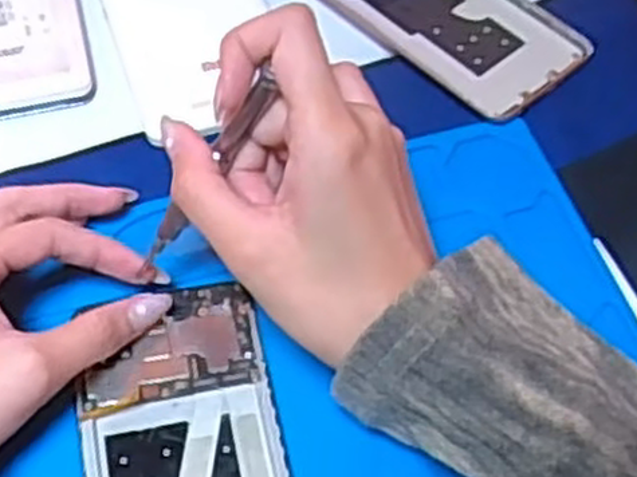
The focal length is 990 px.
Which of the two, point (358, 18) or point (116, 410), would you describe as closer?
point (116, 410)

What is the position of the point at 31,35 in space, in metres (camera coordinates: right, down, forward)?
(-0.133, -0.094, 0.453)

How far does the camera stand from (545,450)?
1.001 feet

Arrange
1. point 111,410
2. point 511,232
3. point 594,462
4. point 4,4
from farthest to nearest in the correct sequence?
point 4,4, point 511,232, point 111,410, point 594,462

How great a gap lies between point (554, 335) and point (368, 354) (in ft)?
0.26

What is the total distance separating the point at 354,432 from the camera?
1.189 feet

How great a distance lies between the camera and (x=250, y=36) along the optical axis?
0.31 metres

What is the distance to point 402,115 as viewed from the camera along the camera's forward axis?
44.5cm

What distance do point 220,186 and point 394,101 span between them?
0.15 m

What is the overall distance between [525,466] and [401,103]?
19.5cm

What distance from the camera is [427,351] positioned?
0.31 meters

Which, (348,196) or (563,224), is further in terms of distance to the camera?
(563,224)

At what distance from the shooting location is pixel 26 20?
0.46 m

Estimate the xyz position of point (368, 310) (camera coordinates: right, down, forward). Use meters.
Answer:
(0.016, 0.023, 0.315)

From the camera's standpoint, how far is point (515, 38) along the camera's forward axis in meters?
0.48

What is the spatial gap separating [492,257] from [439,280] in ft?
0.17

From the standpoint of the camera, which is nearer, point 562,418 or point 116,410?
point 562,418

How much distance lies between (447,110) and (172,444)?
19.4cm

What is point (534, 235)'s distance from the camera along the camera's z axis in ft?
1.36

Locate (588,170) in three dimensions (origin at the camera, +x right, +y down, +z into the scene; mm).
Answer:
(115, -29, 433)

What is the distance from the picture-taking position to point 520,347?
12.77 inches

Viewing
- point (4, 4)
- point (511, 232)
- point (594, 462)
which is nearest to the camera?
point (594, 462)

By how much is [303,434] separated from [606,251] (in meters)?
0.15
